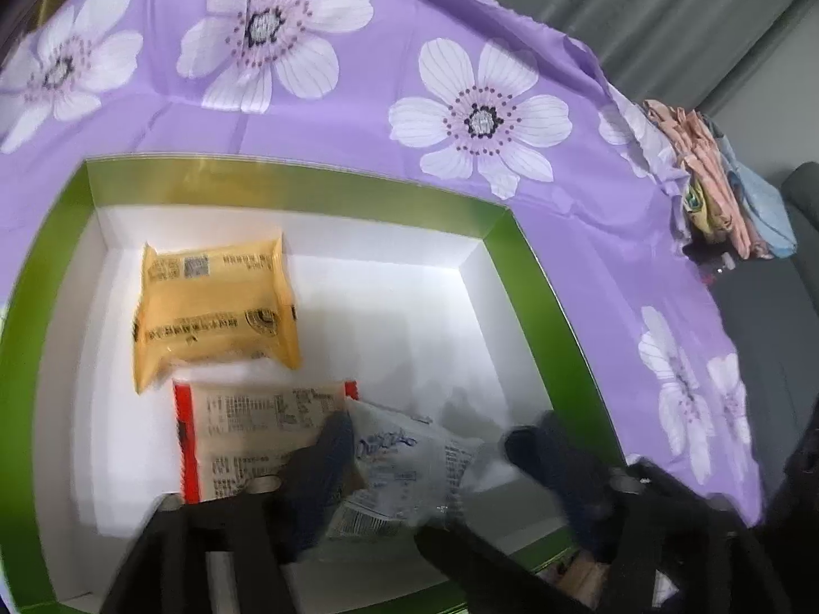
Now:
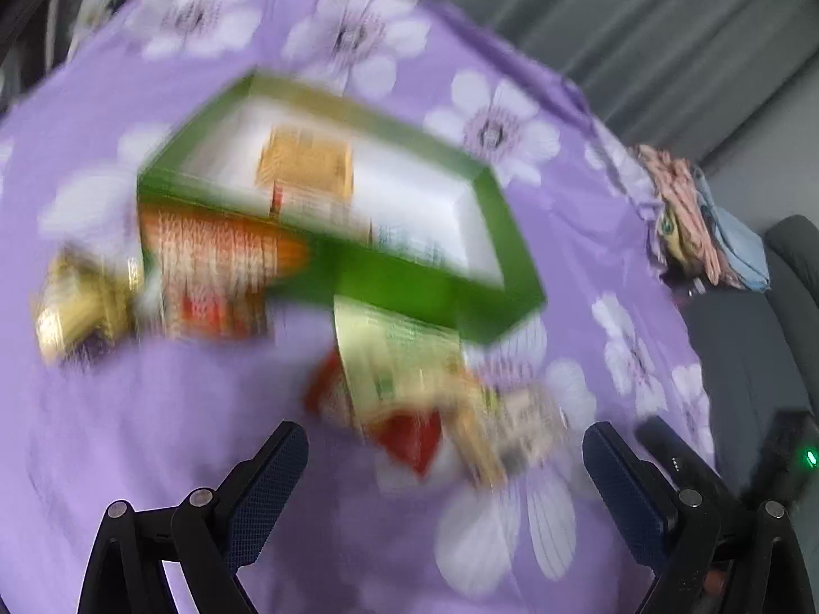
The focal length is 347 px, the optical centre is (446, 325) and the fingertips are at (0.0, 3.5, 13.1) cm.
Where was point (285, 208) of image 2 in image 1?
[202, 426]
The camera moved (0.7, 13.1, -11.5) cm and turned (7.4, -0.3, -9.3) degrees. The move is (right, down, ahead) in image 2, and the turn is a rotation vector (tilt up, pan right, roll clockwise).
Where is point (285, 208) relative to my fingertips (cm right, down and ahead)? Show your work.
Match in image 1: (202, 426)
Lens distortion: too large to triangulate
Depth ~ 22.8 cm
Right of the camera ~ -12.0 cm
Down from the camera ~ -8.7 cm
Offset = (right, down, depth) - fingertips = (-12.0, -8.7, 22.8) - (0.0, 3.5, 13.1) = (-12.0, -12.2, 9.7) cm
Between the fingers? no
